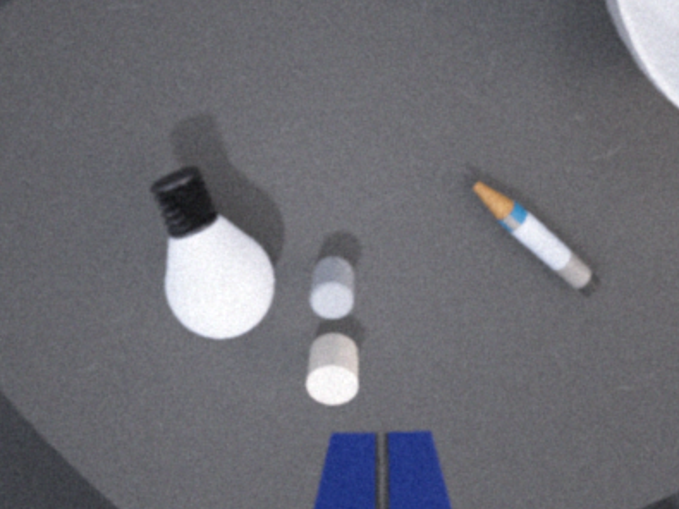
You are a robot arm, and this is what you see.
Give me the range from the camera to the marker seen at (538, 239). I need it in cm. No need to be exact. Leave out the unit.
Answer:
26
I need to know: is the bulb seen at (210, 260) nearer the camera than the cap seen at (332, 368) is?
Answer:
yes
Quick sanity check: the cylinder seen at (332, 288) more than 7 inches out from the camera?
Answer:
yes
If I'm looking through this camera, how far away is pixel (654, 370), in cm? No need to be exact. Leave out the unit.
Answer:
32
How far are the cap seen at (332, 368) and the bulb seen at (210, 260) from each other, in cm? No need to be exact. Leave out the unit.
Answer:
9
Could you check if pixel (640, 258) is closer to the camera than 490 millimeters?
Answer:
yes
